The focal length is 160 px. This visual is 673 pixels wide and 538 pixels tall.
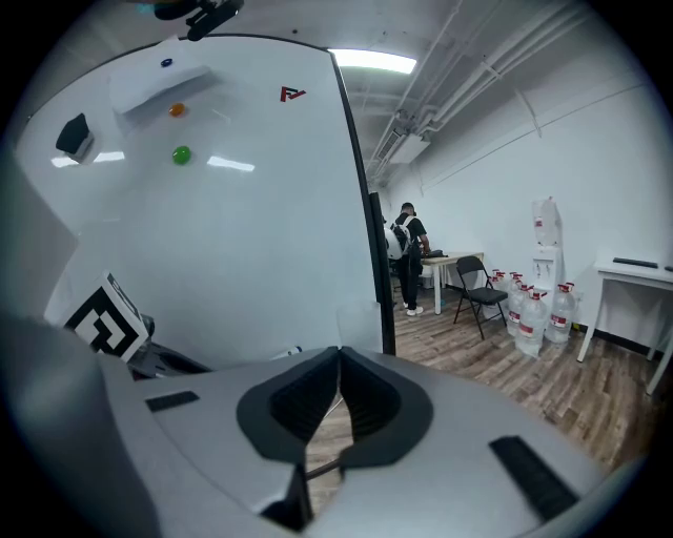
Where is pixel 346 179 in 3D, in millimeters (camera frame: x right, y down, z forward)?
(12, -192, 312)

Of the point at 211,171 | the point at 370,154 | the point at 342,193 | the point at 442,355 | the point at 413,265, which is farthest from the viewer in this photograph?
the point at 370,154

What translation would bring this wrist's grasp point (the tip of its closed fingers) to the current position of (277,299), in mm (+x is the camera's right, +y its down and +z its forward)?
(-100, -1, 146)

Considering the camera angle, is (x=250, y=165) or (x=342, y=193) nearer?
(x=250, y=165)

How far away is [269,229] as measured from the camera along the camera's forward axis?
24.3cm

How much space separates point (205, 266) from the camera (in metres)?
0.195

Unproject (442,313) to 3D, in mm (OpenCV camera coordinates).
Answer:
(1460, 644, 2028)

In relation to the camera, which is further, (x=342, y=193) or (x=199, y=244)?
(x=342, y=193)

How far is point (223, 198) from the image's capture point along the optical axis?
0.664 feet

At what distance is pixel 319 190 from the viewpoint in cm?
28.4

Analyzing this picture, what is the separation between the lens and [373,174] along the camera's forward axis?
421.9cm

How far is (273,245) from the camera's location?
0.813ft

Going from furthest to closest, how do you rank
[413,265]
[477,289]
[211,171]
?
[413,265]
[477,289]
[211,171]

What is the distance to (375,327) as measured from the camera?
27.3 centimetres

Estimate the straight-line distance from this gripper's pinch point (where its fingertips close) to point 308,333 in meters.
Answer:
0.195

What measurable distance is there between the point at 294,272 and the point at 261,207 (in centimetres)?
12.3

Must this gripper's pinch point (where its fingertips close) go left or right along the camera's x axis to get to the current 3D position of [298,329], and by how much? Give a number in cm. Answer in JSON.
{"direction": "left", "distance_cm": 7.0}

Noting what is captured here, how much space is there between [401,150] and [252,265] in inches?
146.48

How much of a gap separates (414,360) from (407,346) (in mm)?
248

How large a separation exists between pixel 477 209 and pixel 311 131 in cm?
288.8

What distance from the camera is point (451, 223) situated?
2.617 metres

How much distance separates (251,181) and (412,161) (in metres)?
4.429

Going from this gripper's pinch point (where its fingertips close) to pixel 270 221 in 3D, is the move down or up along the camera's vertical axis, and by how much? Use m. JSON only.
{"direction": "up", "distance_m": 0.132}

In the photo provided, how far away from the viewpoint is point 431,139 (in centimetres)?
247.0

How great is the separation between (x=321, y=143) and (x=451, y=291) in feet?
11.250

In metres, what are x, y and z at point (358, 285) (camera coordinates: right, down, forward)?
(0.036, 0.034, 0.332)

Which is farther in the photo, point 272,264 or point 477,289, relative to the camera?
point 477,289
